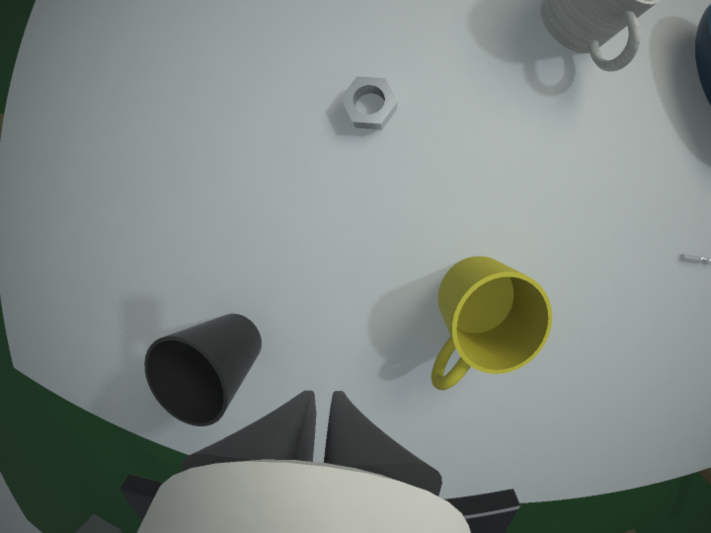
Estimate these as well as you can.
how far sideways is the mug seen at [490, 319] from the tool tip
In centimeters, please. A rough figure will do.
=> right 12
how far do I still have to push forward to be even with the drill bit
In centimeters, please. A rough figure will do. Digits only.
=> 14
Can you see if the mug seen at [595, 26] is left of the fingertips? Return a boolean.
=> False
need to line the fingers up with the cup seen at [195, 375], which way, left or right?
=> left
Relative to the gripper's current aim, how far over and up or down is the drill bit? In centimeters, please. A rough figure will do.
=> right 36 and up 1
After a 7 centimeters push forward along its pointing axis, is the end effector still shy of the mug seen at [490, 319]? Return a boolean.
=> True
